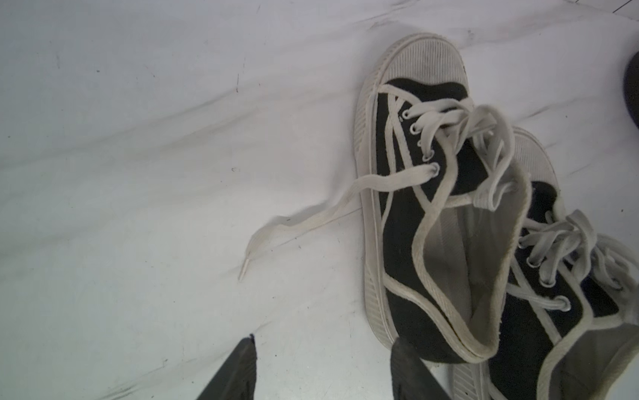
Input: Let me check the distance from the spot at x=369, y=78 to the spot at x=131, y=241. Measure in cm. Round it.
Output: A straight line from the spot at x=369, y=78 to the spot at x=131, y=241 would be 22 centimetres long.
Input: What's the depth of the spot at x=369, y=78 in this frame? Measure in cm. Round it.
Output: The camera is separated from the spot at x=369, y=78 by 22 centimetres.
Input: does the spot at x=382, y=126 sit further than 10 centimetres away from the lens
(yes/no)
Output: yes
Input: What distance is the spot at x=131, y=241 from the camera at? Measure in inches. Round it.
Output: The depth of the spot at x=131, y=241 is 7 inches.
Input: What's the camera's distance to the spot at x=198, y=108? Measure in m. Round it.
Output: The camera sees the spot at x=198, y=108 at a depth of 0.21 metres.
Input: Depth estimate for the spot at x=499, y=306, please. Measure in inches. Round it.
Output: From where the picture was taken, the spot at x=499, y=306 is about 6 inches away.
